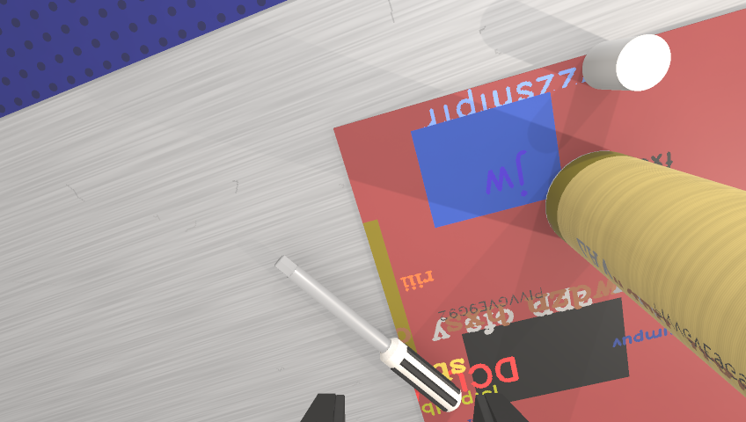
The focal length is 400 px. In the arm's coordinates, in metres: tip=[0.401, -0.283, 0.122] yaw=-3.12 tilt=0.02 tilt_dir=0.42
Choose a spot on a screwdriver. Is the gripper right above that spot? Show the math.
Screwdriver: at (388, 348)
Where the gripper would land: (390, 220)
Gap right in the image ≈ -0.001 m
Gap up in the image ≈ -0.075 m
Image right, in the arm's axes = (cos(yaw), sin(yaw)) = (cos(-3.12), sin(-3.12)) = (-1.000, -0.022)
Image up, in the arm's axes = (-sin(yaw), cos(yaw)) = (0.022, -1.000)
Move = gap right × image right + gap up × image up = -0.001 × (-1.000, -0.022) + (-0.075) × (0.022, -1.000) = (-0.001, 0.075) m
Goal = tip + move = (0.401, -0.283) + (-0.001, 0.075) = (0.400, -0.208) m
Length of the move = √((-0.001)² + 0.075²) = 0.075 m
Lined up (within 0.02 m)? 0.075 ≥ 0.02, so no
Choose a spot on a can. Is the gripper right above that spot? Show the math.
Can: at (662, 247)
Where the gripper would land: (390, 220)
Gap right in the image ≈ 0.084 m
Gap up in the image ≈ 0.023 m (as if seen from straight overhead; perspective puts the point's pixel below the landing spot)
Image right, in the arm's axes = (cos(yaw), sin(yaw)) = (cos(-3.12), sin(-3.12)) = (-1.000, -0.022)
Image up, in the arm's axes = (-sin(yaw), cos(yaw)) = (0.022, -1.000)
Move = gap right × image right + gap up × image up = 0.084 × (-1.000, -0.022) + 0.023 × (0.022, -1.000) = (-0.083, -0.025) m
Goal = tip + move = (0.401, -0.283) + (-0.083, -0.025) = (0.318, -0.308) m
Length of the move = √((-0.083)² + (-0.025)²) = 0.087 m
Lined up (within 0.02 m)? 0.087 ≥ 0.02, so no
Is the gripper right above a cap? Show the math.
Cap: at (627, 63)
Where the gripper would land: (390, 220)
Gap right in the image ≈ 0.096 m
Gap up in the image ≈ 0.081 m
Image right, in the arm's axes = (cos(yaw), sin(yaw)) = (cos(-3.12), sin(-3.12)) = (-1.000, -0.022)
Image up, in the arm's axes = (-sin(yaw), cos(yaw)) = (0.022, -1.000)
Move = gap right × image right + gap up × image up = 0.096 × (-1.000, -0.022) + 0.081 × (0.022, -1.000) = (-0.094, -0.083) m
Goal = tip + move = (0.401, -0.283) + (-0.094, -0.083) = (0.307, -0.366) m
Length of the move = √((-0.094)² + (-0.083)²) = 0.125 m
Lined up (within 0.02 m)? 0.125 ≥ 0.02, so no
